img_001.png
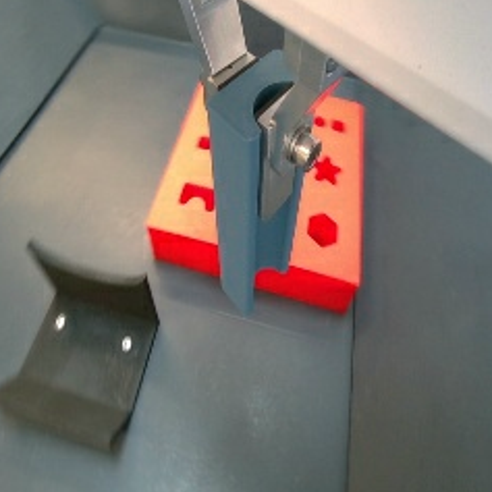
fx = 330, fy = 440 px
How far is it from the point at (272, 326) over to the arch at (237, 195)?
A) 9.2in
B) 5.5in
A)
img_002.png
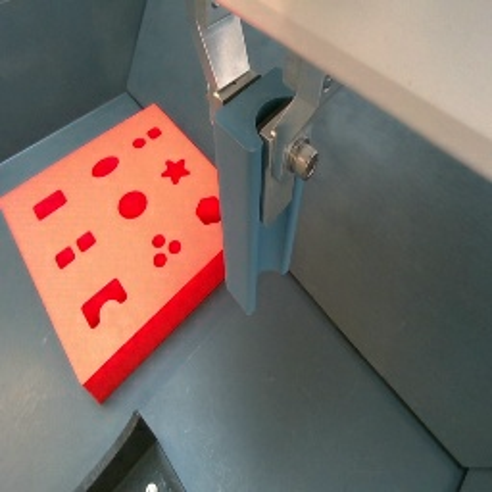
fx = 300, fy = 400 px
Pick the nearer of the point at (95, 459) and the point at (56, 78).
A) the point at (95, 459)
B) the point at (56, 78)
A)
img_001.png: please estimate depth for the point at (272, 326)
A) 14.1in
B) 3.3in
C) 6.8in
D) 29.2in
A)
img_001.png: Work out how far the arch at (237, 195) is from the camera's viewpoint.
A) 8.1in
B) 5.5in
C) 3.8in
B)
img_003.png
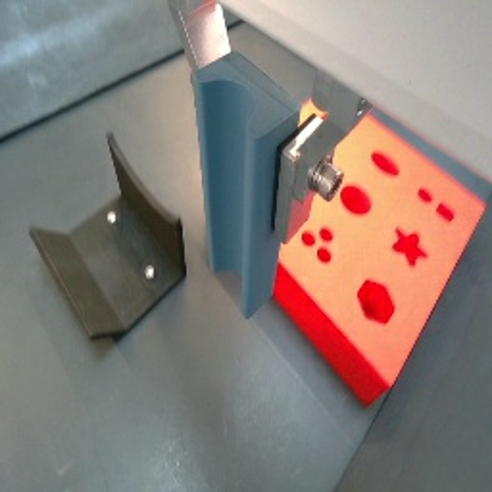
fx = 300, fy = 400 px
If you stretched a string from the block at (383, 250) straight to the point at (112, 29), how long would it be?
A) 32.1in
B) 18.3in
B)
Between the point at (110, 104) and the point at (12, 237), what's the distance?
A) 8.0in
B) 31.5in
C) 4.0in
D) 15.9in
A)
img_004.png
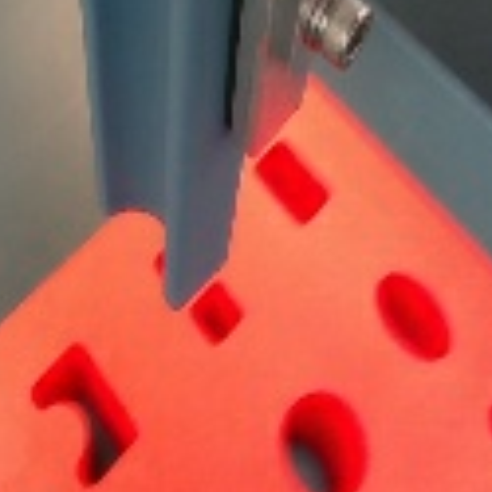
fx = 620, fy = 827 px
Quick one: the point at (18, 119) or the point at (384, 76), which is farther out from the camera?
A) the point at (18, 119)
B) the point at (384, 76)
B)
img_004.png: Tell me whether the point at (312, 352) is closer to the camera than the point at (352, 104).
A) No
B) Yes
B)
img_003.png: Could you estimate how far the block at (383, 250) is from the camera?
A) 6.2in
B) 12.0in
B)
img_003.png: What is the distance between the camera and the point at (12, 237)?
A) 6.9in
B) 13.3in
B)
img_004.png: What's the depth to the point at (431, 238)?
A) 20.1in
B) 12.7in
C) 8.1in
B)
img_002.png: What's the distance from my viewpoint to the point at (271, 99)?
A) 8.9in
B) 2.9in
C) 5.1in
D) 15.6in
C)
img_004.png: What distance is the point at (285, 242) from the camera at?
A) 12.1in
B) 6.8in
A)
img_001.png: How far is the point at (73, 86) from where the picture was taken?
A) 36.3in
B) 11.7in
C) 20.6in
C)
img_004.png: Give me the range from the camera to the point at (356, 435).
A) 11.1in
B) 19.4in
A)
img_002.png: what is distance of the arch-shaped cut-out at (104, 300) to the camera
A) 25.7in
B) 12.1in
B)
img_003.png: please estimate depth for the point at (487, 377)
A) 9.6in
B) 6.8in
A)
